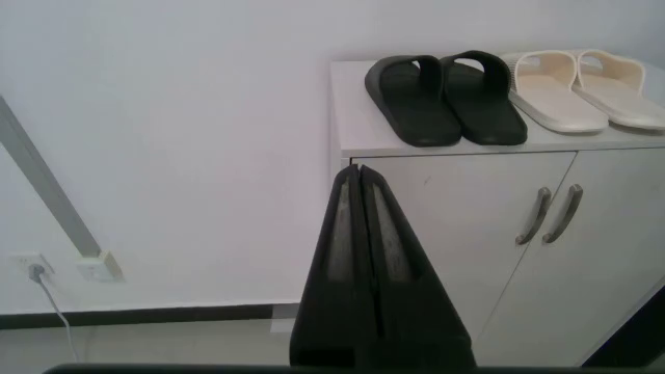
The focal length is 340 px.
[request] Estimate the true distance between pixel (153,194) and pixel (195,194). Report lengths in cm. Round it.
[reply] 7 cm.
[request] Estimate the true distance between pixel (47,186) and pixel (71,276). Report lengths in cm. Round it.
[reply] 24 cm.
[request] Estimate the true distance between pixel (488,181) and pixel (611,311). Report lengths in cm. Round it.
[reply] 35 cm.
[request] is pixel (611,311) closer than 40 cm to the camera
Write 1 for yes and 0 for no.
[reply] 0
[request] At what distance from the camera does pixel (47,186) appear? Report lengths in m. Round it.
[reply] 0.54 m.
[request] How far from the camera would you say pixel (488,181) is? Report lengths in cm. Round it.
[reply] 31 cm.
